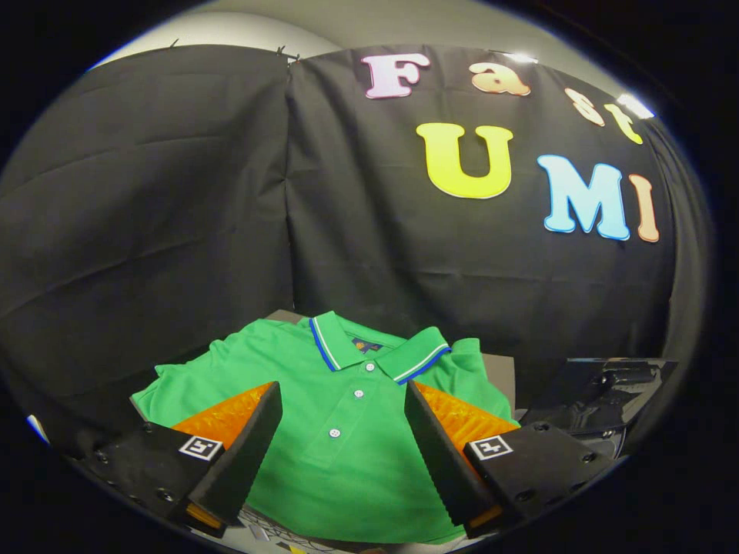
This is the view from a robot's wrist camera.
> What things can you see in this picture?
I can see a collared shirt, two gripper fingers with square markers, a dark curtain, colourful letters and some black equipment on the right.
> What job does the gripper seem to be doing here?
Handling or folding clothing
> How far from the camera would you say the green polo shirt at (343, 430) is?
~16.9 centimetres.
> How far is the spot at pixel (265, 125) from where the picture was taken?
~71.0 centimetres.
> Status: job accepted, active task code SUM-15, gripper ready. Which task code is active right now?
The active task code is SUM-15.
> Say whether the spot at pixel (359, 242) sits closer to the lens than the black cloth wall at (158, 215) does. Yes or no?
No.
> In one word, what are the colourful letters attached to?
Curtain
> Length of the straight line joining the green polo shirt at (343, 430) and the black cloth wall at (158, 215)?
~73.5 centimetres.
